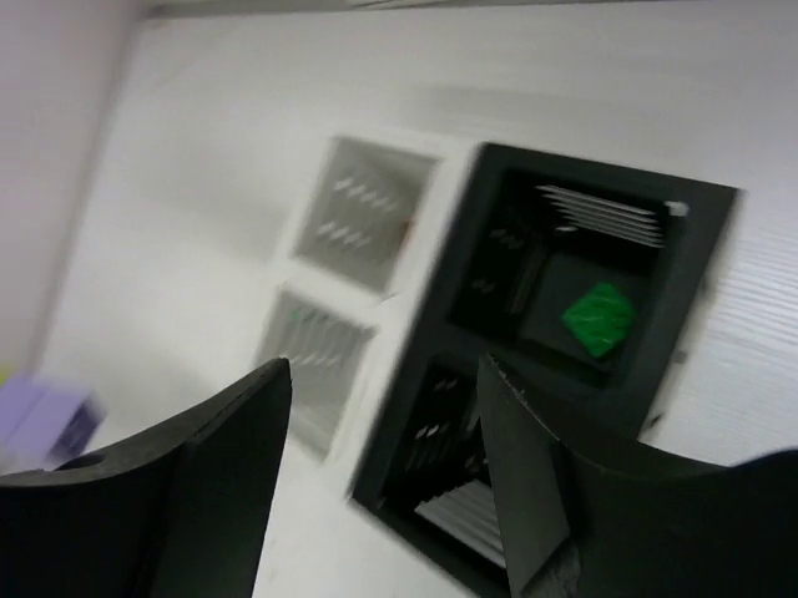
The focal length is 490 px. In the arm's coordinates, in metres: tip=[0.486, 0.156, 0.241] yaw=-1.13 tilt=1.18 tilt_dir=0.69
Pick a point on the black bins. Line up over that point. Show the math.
Black bins: pixel (464, 280)
Going straight down, the gripper lands at: (563, 394)
Gap right in the picture ≈ -0.007 m
Gap up in the picture ≈ 0.046 m
Picture right, in the arm's axes = (cos(yaw), sin(yaw)) = (cos(-1.13), sin(-1.13)) = (0.427, -0.904)
Picture up, in the arm's axes = (-sin(yaw), cos(yaw)) = (0.904, 0.427)
Move = gap right × picture right + gap up × picture up = -0.007 × (0.427, -0.904) + 0.046 × (0.904, 0.427) = (0.039, 0.026) m
New position = tip + move = (0.486, 0.156) + (0.039, 0.026) = (0.525, 0.182) m
Distance to move = √(0.039² + 0.026²) = 0.047 m
Lined up to begin with (within 0.02 m)? 0.047 ≥ 0.02, so no
